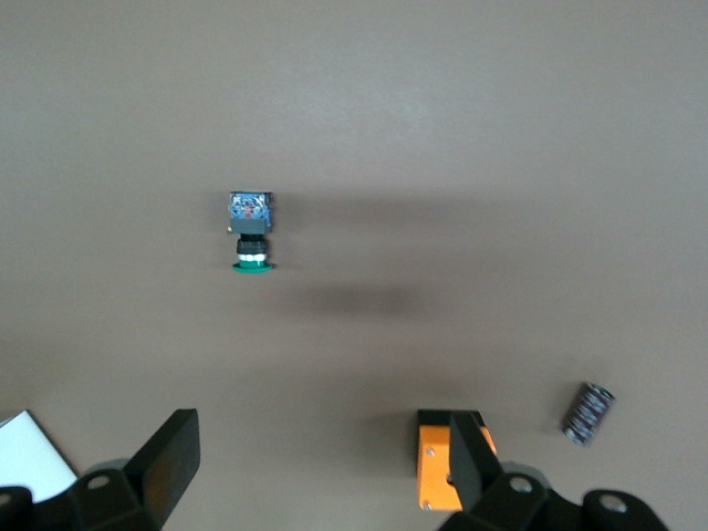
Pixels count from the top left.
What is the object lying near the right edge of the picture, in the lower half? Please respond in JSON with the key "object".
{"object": "small dark cylinder with light markings"}
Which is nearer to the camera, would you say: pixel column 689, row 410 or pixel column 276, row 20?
pixel column 276, row 20
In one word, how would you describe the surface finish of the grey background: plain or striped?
Plain
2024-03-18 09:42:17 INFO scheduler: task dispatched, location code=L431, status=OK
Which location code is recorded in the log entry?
The recorded location code is L431.
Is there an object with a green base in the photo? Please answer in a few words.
Yes, there is.
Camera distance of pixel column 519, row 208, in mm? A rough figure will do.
420 mm
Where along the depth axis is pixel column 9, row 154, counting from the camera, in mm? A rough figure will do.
421 mm
